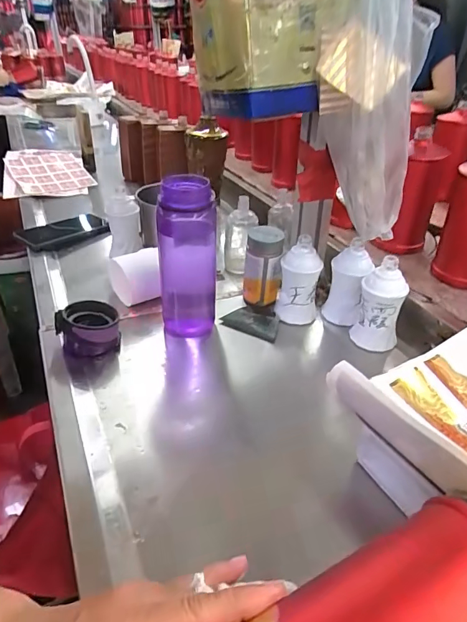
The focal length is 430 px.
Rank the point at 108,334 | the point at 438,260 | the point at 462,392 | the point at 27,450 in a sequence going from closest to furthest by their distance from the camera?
1. the point at 462,392
2. the point at 108,334
3. the point at 438,260
4. the point at 27,450

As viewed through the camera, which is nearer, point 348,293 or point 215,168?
point 348,293

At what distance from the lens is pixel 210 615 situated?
8.12 inches

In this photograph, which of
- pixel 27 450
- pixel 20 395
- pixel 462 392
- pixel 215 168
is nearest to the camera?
pixel 462 392

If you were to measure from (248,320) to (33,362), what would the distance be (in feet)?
5.153

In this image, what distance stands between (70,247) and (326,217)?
1.496 feet

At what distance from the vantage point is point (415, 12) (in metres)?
0.413

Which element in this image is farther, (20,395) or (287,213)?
(20,395)

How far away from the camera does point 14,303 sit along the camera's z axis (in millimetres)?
1928

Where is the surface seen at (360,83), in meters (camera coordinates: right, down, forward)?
(0.134, -0.239, 0.448)

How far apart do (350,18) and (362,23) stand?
13mm

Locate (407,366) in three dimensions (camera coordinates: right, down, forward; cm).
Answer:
(16.9, 5.4, 41.5)

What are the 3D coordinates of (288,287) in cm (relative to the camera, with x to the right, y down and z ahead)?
(7.5, -3.2, 57.8)

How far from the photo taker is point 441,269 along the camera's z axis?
651 millimetres

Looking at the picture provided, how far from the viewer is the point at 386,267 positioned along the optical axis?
0.518 m

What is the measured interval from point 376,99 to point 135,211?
1.337 feet

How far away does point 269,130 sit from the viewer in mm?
1148

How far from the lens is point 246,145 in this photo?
125.2cm

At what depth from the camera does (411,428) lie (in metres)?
0.301

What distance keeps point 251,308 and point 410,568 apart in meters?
0.433

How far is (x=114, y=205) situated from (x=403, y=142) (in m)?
0.457

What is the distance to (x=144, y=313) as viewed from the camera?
2.003 ft

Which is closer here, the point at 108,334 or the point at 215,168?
the point at 108,334
